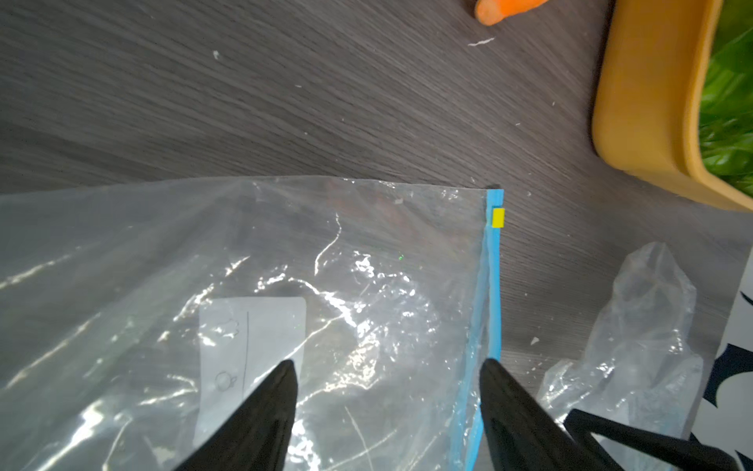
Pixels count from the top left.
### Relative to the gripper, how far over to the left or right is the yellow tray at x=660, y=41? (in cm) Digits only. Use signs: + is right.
19.1

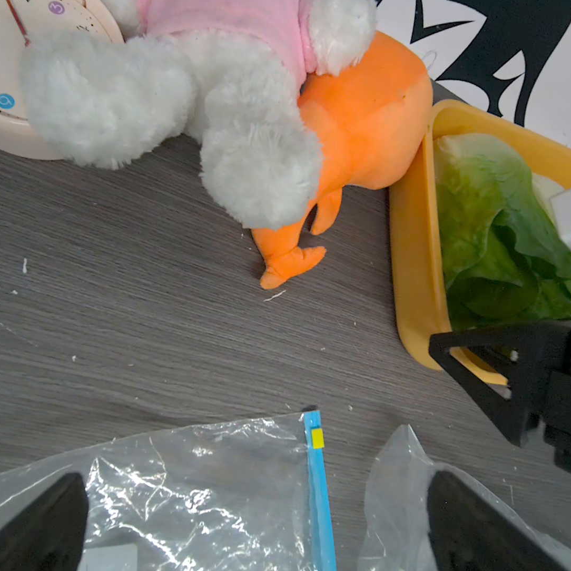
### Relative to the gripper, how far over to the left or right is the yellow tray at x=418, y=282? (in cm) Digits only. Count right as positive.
14.4

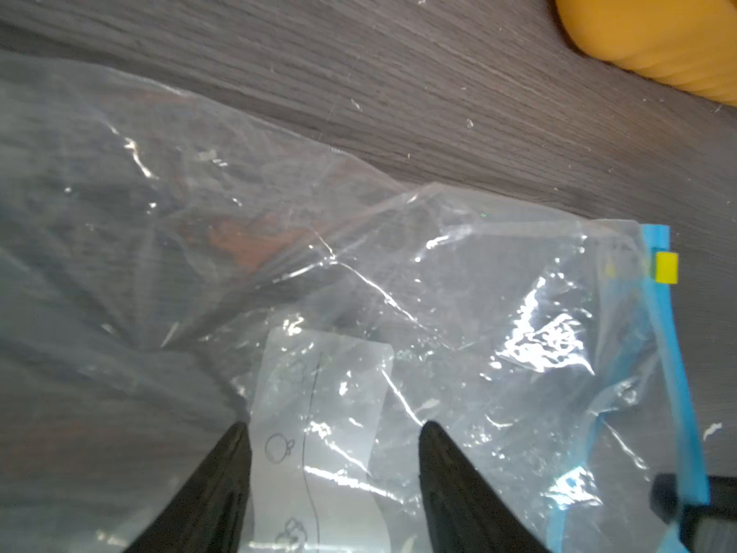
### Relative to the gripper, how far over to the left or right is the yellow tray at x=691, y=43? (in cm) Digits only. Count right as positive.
17.2

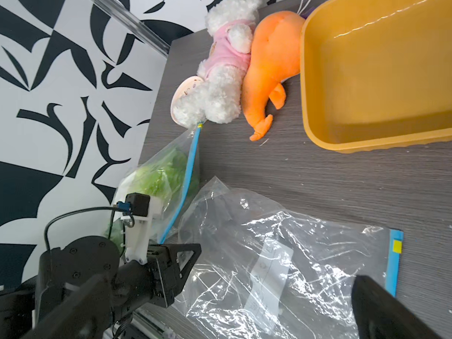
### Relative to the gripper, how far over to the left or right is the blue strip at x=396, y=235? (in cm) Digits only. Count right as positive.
20.6

